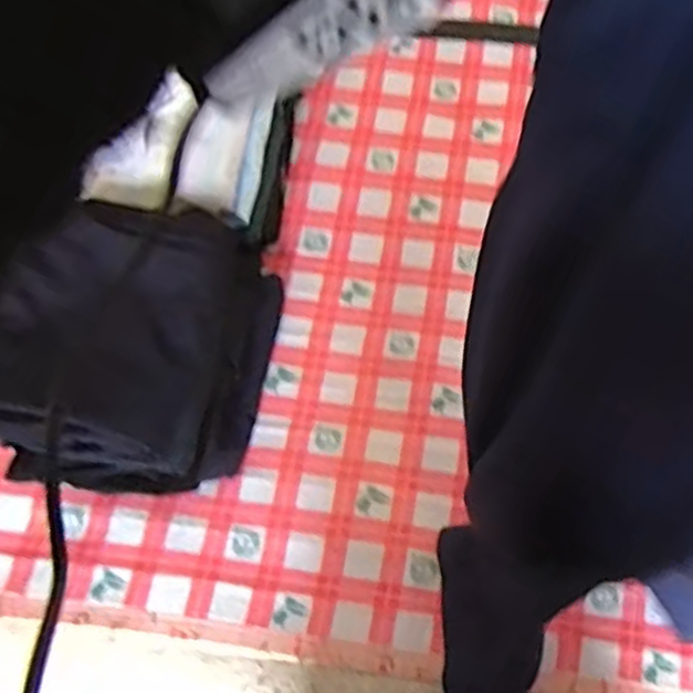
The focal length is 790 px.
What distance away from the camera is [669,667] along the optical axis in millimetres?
758

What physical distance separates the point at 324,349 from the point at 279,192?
0.745 feet

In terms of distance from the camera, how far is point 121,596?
2.779 ft

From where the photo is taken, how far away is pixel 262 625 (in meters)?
0.821

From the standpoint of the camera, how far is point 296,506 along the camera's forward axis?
0.880 m

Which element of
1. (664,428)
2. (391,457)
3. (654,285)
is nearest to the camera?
(654,285)

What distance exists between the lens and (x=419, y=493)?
2.830ft

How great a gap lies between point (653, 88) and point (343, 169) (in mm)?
840

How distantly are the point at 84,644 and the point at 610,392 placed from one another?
65.7 cm

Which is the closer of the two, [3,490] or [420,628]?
[420,628]

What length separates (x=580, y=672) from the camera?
760 millimetres

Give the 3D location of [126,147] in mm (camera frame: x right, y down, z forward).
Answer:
(-237, -214, 927)

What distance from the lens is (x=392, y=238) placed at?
40.38 inches

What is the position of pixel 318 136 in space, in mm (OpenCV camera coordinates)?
(-33, -276, 1094)

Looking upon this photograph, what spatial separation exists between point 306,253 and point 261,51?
83.8cm

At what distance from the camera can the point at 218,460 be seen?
35.45 inches

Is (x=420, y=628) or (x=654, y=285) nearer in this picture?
(x=654, y=285)

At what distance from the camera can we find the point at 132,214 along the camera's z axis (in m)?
0.833

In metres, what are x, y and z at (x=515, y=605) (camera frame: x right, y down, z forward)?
(0.136, 0.210, 0.609)

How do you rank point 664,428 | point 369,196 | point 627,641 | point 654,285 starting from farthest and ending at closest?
point 369,196 → point 627,641 → point 664,428 → point 654,285

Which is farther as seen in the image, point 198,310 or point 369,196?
point 369,196

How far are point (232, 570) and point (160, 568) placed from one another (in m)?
0.076

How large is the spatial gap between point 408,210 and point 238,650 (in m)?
0.573
